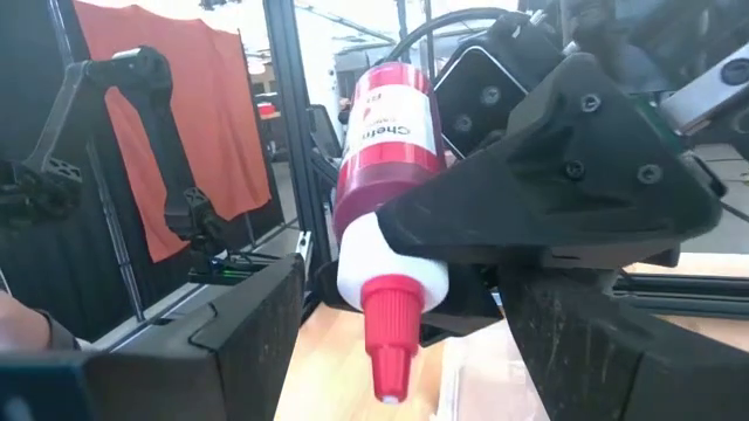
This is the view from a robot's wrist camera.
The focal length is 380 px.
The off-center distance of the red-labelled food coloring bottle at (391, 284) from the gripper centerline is 0.3 inches left.
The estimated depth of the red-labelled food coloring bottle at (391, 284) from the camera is 3.4 inches.
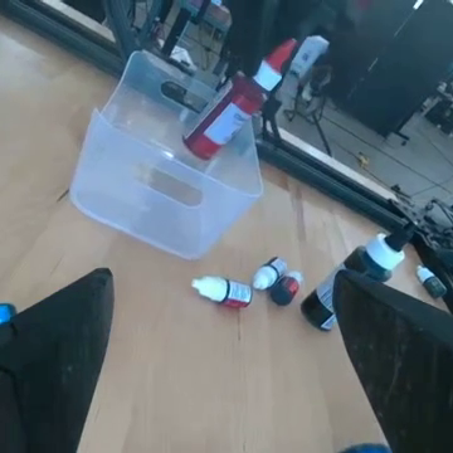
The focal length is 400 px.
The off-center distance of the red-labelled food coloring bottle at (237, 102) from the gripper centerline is 1.1 inches right.
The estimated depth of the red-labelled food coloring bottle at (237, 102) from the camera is 13.5 inches.
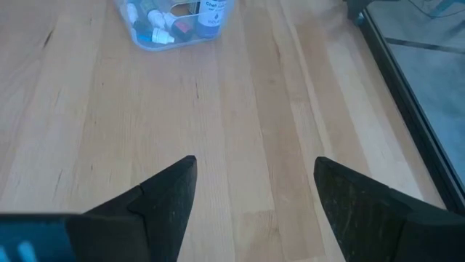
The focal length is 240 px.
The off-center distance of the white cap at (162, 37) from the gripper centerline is 3.8 inches left.
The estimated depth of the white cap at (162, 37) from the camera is 11.1 inches.
